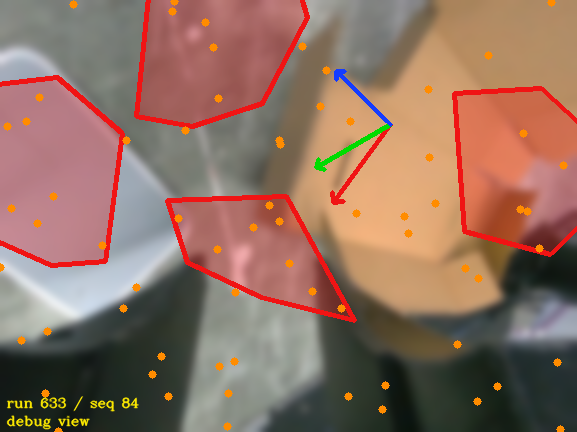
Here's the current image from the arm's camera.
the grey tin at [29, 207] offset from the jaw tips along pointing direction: 1.9 centimeters
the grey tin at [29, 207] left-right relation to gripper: left
